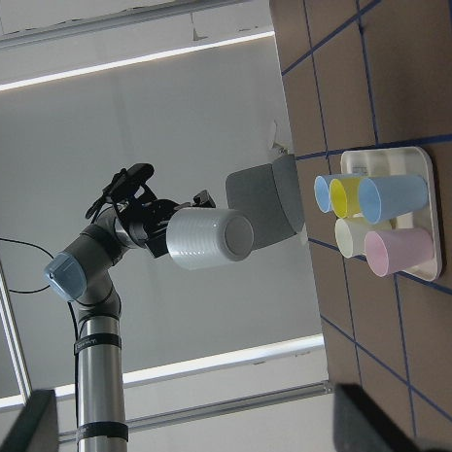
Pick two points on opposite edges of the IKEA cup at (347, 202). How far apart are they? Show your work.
Real size ~ 6.9 cm
Edge pixels: (345, 178), (349, 216)
Size in the image = sqrt((349 - 345)**2 + (216 - 178)**2) = 38 px
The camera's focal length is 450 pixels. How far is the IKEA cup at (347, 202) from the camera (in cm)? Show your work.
Distance from the camera = focal length * real size / size in the image = 450 * 6.9 / 38 = 81.7 cm
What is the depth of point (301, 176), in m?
1.280
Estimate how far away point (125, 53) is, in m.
2.324
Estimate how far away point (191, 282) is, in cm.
244.4
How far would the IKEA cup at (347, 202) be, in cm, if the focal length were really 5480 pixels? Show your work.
Distance from the camera = focal length * real size / size in the image = 5480 * 6.9 / 38 = 995.1 cm
